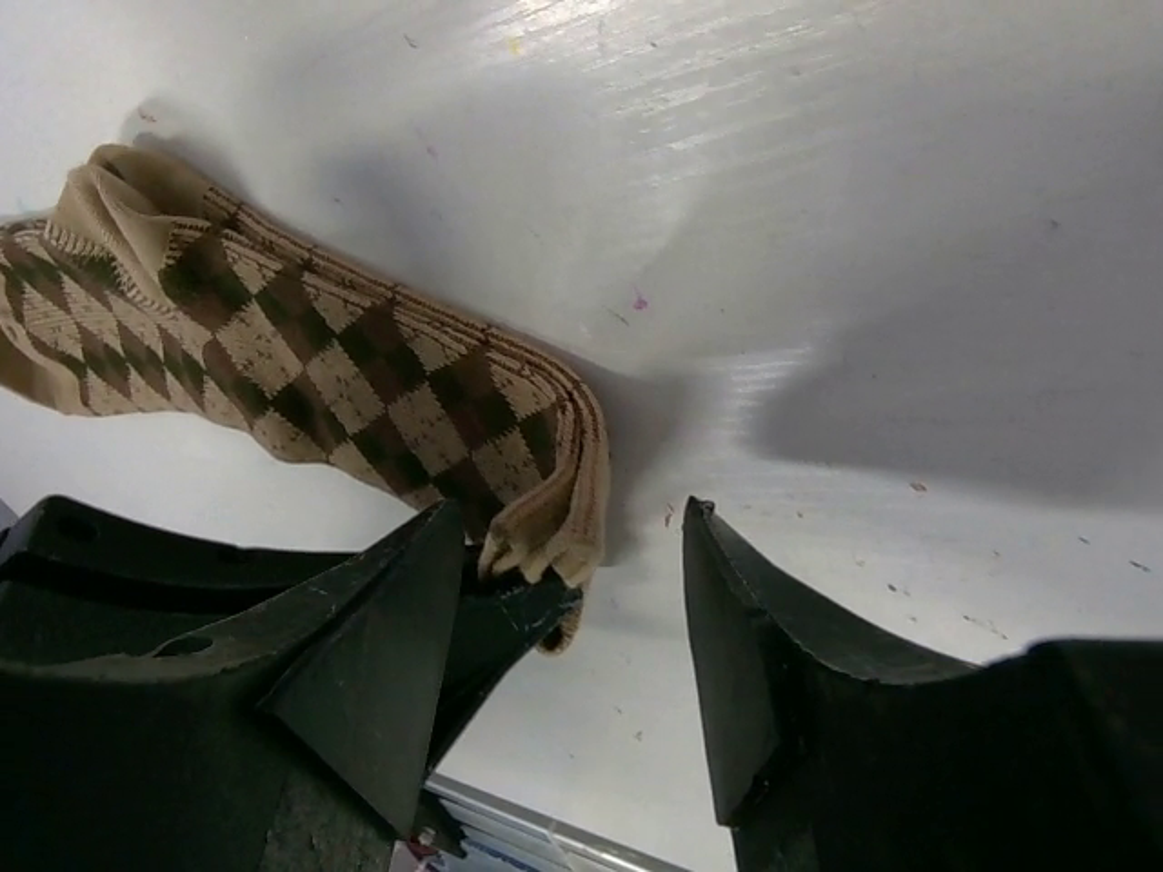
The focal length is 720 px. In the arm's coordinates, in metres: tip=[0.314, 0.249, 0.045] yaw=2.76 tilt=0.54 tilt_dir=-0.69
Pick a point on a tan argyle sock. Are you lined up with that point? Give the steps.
Tan argyle sock: at (155, 298)
Where the gripper would land: (639, 434)
Error right in the image ≈ -0.143 m
Error up in the image ≈ 0.008 m
Image right, in the arm's axes = (cos(yaw), sin(yaw)) = (cos(2.76), sin(2.76)) = (-0.928, 0.372)
Image up, in the arm's axes = (-sin(yaw), cos(yaw)) = (-0.372, -0.928)
Move = error right × image right + error up × image up = -0.143 × (-0.928, 0.372) + 0.008 × (-0.372, -0.928) = (0.130, -0.061) m
Goal = tip + move = (0.314, 0.249) + (0.130, -0.061) = (0.444, 0.188) m
Distance to move = √(0.130² + (-0.061)²) = 0.144 m
Lined up (within 0.02 m)? 0.144 ≥ 0.02, so no
